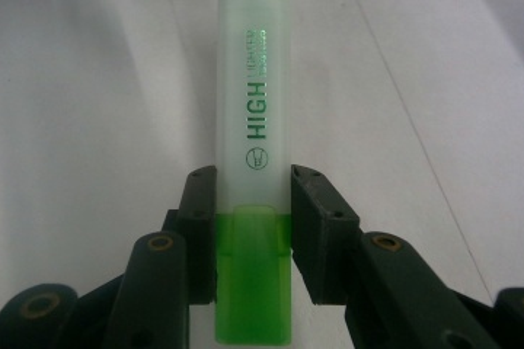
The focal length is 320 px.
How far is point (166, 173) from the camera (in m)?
0.139
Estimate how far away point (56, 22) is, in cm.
15.7
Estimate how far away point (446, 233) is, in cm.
13.3
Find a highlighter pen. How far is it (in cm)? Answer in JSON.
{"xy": [252, 309], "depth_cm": 8.0}
